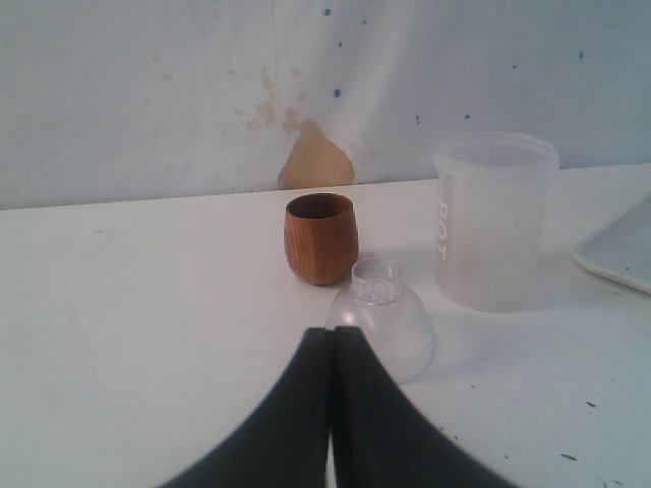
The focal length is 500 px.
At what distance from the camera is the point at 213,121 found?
65.5 centimetres

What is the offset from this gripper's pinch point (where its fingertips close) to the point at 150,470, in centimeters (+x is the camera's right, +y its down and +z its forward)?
(-10.9, 12.2, 19.3)

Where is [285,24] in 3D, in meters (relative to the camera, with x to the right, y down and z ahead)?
(-0.047, -0.238, 0.608)

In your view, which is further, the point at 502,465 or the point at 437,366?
the point at 437,366

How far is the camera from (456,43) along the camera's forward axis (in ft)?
2.096

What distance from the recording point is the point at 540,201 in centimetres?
40.6

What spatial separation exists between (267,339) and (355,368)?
34.2cm

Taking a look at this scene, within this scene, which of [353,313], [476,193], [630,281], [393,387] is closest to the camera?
[393,387]

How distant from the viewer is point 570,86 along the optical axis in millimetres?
684

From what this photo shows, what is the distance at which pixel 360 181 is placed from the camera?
720mm

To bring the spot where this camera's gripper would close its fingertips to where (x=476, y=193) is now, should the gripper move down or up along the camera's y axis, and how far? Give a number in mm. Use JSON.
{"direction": "up", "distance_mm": 54}

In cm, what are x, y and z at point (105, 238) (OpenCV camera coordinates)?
(-26.1, 2.0, 60.2)

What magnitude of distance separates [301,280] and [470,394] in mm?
204

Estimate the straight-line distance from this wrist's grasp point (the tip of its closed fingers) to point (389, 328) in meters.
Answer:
0.238

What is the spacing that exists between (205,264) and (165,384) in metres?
0.174

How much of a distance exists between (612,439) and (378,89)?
0.472 meters

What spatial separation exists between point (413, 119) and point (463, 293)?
302 mm

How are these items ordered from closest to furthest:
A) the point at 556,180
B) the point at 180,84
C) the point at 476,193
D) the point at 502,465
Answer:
the point at 502,465, the point at 476,193, the point at 180,84, the point at 556,180

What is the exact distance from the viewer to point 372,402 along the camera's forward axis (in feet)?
0.270

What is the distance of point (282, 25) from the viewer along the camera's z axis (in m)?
0.608

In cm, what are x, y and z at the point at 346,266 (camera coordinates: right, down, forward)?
(2.2, 4.5, 49.4)

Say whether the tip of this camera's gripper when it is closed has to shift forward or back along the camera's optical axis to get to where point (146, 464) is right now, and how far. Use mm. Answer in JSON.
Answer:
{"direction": "forward", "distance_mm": 197}

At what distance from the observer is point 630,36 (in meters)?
0.659

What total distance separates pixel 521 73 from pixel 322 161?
286 mm

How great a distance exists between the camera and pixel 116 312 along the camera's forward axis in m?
0.464

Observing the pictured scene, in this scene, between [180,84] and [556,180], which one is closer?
[180,84]

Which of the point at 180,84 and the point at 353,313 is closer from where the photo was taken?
the point at 353,313
